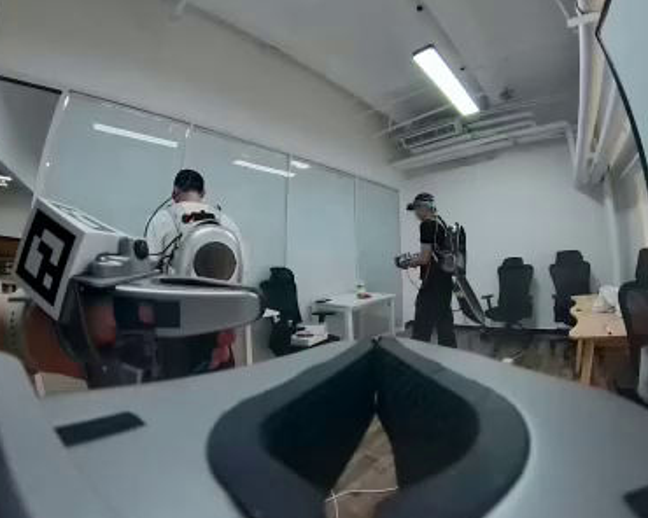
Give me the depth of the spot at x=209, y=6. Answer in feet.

Estimated at 5.8 ft.

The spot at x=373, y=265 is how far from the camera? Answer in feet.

The camera is 12.5 ft from the spot at x=373, y=265.

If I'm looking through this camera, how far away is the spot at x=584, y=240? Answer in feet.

It's roughly 7.5 ft from the lens.

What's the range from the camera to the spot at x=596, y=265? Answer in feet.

Roughly 7.2 ft.

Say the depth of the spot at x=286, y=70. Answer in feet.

Looks like 8.9 ft.

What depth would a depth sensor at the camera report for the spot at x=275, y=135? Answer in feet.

Roughly 8.9 ft from the viewpoint.

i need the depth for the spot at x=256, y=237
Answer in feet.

It's about 8.7 ft away.

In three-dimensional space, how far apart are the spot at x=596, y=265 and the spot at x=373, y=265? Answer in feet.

Close to 9.8 ft.

